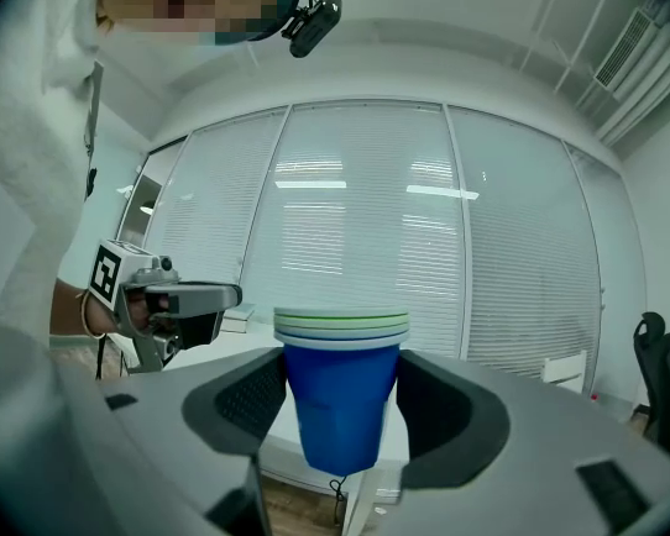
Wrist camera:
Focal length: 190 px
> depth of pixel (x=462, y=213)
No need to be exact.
Around 771mm.
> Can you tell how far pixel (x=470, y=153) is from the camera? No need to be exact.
Around 808mm.
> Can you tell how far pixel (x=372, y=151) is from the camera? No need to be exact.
Around 922mm.
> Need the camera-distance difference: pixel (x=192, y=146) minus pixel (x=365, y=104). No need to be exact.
Around 241mm.
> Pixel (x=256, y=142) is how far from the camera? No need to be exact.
Around 1086mm.
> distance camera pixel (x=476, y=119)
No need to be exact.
Around 837mm.
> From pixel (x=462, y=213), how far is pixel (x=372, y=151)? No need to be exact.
Around 587mm.
